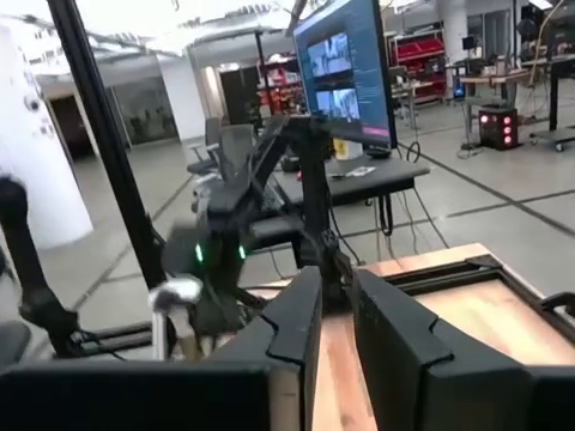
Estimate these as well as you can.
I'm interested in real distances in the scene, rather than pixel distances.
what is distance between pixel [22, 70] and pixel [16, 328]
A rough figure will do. 3.6 m
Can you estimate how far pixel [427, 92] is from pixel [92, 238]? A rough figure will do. 5.0 m
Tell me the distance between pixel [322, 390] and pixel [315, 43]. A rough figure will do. 1.1 m
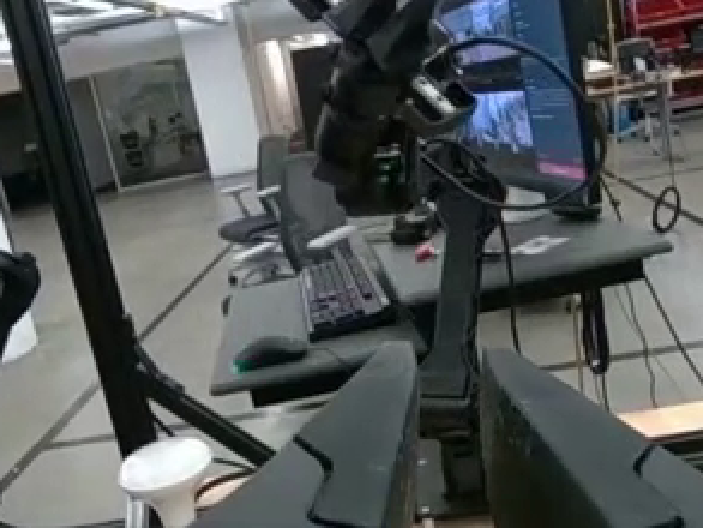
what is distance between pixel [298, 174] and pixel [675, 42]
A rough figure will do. 3.5 m
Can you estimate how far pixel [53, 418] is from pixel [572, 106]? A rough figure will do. 3.3 m
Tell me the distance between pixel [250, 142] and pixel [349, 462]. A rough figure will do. 5.7 m
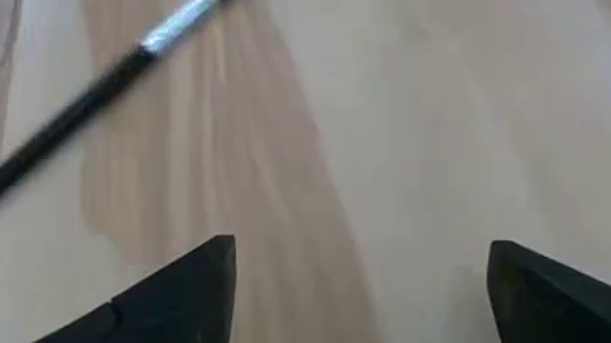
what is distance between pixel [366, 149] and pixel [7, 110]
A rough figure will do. 0.1 m
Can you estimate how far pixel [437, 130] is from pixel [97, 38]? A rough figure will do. 0.1 m
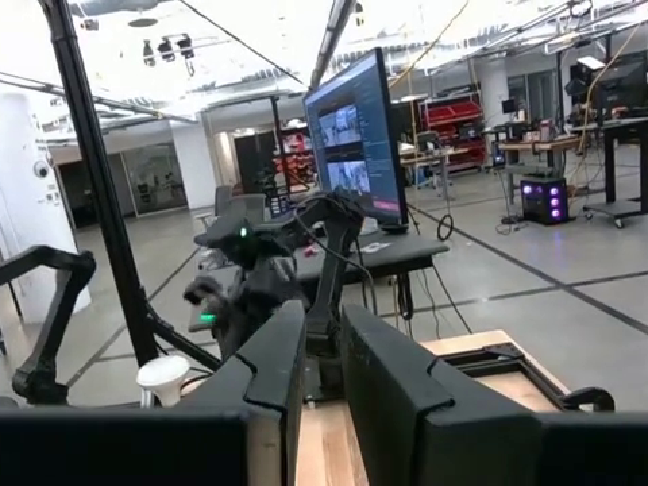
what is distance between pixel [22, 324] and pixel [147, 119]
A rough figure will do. 2.7 m
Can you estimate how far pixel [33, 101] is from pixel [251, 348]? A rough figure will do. 4.9 m
